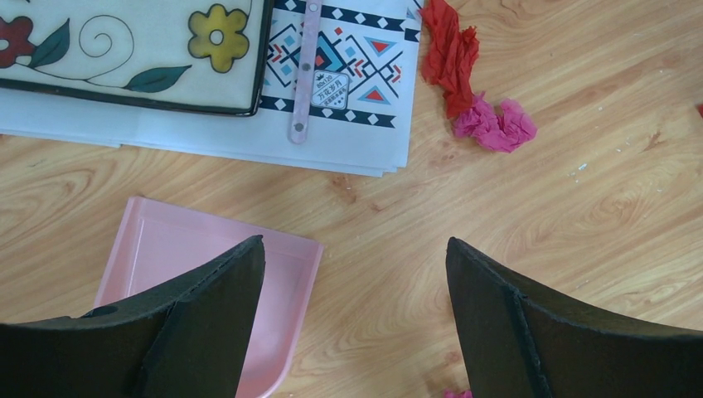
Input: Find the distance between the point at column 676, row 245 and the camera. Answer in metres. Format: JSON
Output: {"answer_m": 0.321}
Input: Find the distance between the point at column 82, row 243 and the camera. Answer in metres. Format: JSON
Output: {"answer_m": 0.260}
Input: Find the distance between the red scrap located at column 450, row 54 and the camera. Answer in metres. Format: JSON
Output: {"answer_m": 0.280}
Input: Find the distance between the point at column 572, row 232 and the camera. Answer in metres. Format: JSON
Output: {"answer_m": 0.308}
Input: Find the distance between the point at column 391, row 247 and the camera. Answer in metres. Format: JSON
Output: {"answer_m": 0.289}
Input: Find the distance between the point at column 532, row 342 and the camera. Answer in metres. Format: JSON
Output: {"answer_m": 0.076}
